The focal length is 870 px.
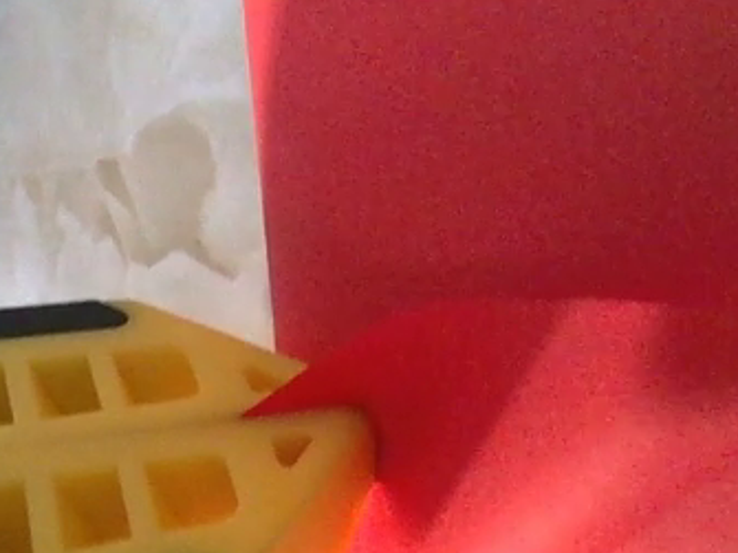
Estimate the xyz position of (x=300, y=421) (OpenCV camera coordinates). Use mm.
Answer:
(-9, 19, 113)

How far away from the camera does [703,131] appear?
0.284 ft

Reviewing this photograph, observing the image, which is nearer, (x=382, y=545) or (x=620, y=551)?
(x=620, y=551)

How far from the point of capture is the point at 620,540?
10.0 centimetres

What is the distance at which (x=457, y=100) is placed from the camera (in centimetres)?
10.6

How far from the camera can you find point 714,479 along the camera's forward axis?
91 mm

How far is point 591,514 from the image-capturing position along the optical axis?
101mm

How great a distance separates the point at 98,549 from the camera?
92 mm

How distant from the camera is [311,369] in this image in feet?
0.386

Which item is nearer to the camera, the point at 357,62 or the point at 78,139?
the point at 357,62

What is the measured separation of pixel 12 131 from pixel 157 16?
68 millimetres

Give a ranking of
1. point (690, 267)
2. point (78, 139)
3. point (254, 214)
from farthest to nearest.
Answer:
point (78, 139) > point (254, 214) > point (690, 267)

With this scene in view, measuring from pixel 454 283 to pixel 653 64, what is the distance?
0.114 feet

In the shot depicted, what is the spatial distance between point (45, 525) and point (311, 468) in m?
0.033

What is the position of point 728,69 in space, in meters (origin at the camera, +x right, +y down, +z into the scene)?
(0.033, -0.019, 0.084)

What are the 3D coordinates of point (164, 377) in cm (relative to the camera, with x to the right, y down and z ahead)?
(-2.9, 1.4, 11.9)

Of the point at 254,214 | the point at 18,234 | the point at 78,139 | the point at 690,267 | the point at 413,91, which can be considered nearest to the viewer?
the point at 690,267

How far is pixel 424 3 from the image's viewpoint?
10.7 cm

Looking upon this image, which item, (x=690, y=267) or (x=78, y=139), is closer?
(x=690, y=267)

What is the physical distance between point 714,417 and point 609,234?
21mm

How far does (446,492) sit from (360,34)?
0.200 ft

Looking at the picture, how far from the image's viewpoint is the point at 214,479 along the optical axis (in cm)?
10.6
